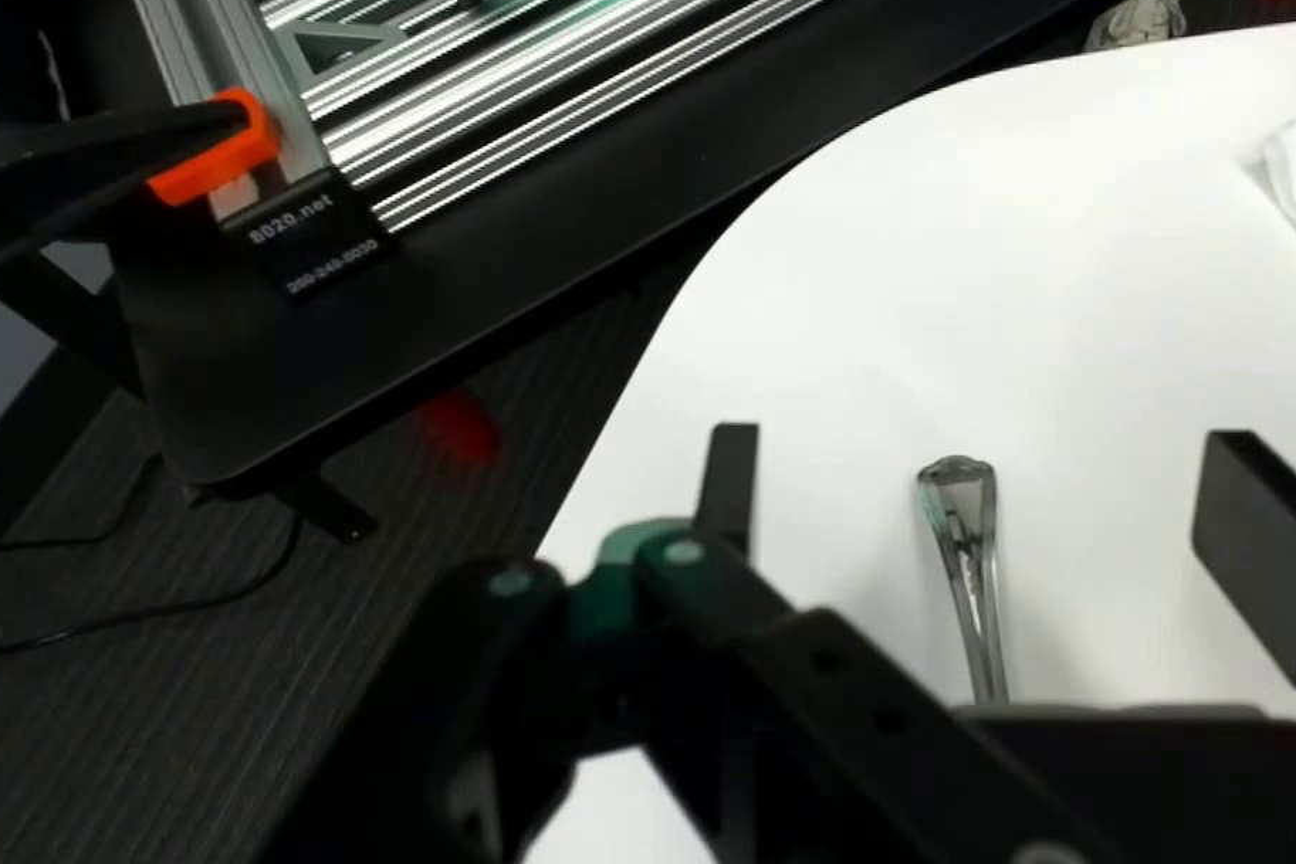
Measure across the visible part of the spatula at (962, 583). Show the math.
Actual span ≈ 5.5 cm
Edge pixels: (955, 455), (968, 672)
Span in pixels = √((968 − 955)² + (672 − 455)²) = 217 px
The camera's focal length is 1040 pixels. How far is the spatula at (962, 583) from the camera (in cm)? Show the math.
Depth = focal length × actual span / span in pixels = 1040 × 5.5 / 217 = 26.4 cm
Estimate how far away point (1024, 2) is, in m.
0.354
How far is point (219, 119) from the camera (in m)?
0.310
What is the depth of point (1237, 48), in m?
0.328
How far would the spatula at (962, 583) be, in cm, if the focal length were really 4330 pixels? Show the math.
Depth = focal length × actual span / span in pixels = 4330 × 5.5 / 217 = 109.7 cm
